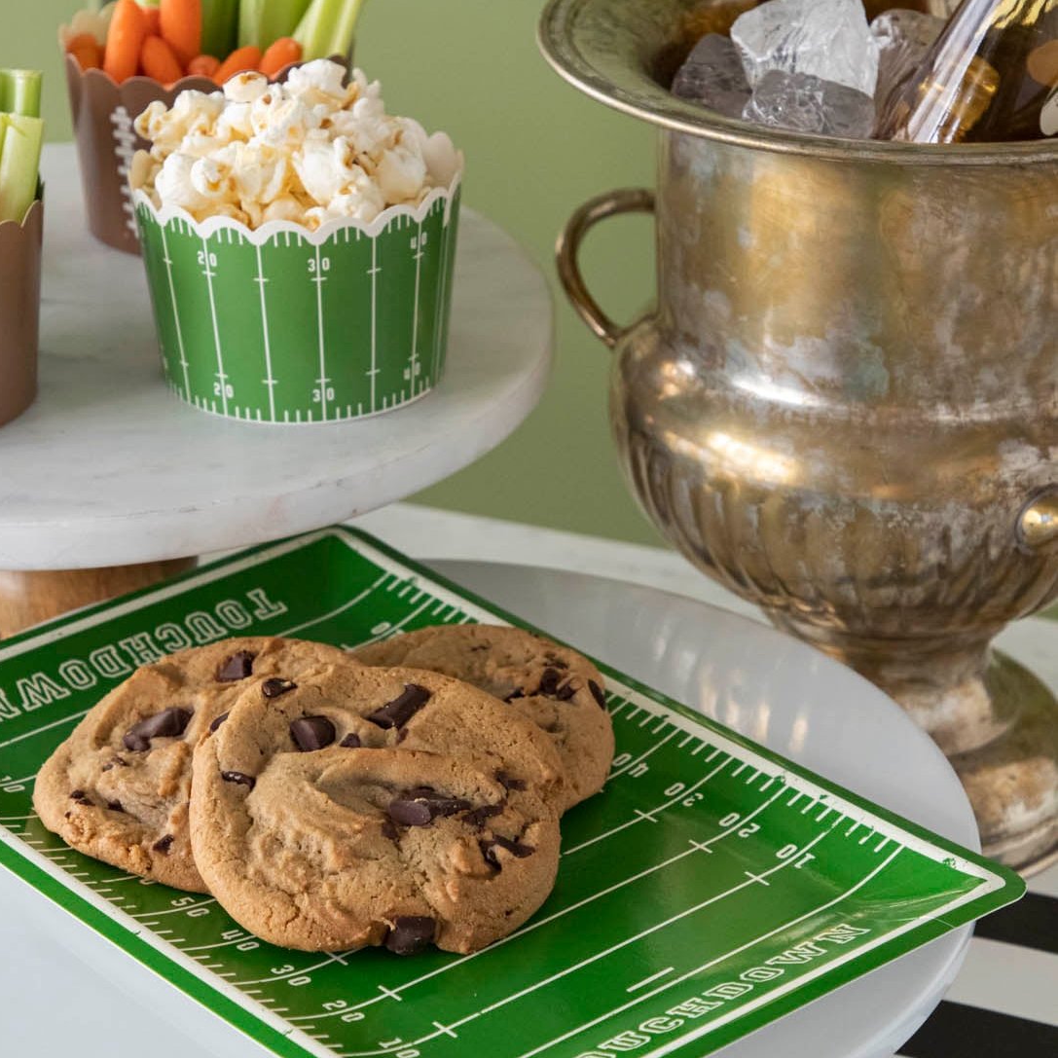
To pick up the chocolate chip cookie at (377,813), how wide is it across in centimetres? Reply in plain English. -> The chocolate chip cookie at (377,813) is approximately 9 cm in width.
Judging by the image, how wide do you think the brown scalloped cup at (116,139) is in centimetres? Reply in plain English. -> To fit around the brown scalloped cup at (116,139), the fingers should spread 9 cm.
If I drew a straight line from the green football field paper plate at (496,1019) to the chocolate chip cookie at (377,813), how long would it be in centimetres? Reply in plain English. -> Straight-line distance, the green football field paper plate at (496,1019) to the chocolate chip cookie at (377,813): 7 cm.
